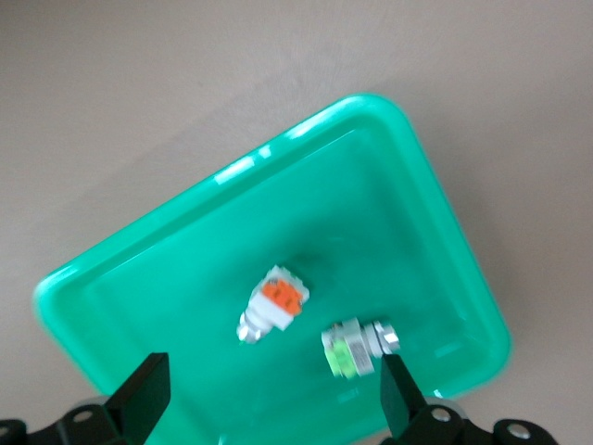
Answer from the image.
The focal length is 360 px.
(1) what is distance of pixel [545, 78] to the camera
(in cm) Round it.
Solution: around 27 cm
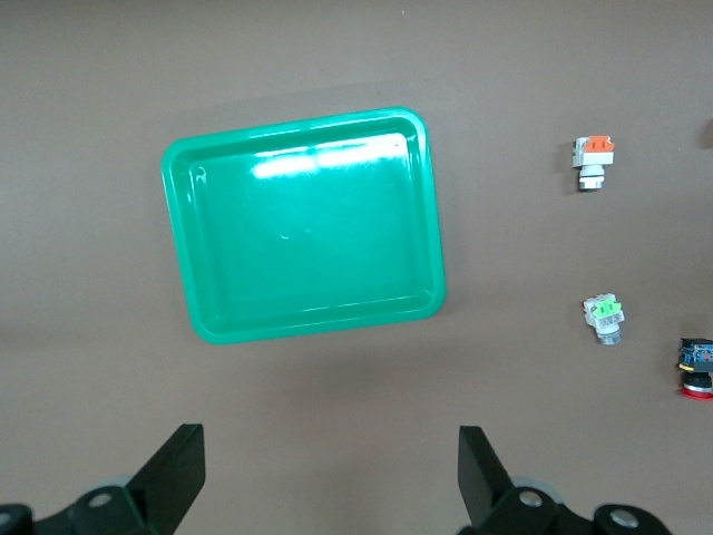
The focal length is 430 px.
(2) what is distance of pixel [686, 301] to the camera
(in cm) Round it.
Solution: around 57 cm
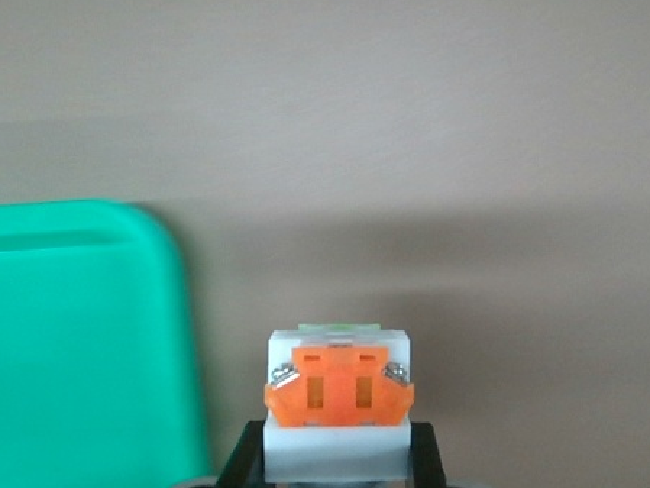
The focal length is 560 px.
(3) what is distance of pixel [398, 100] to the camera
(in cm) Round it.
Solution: around 28 cm
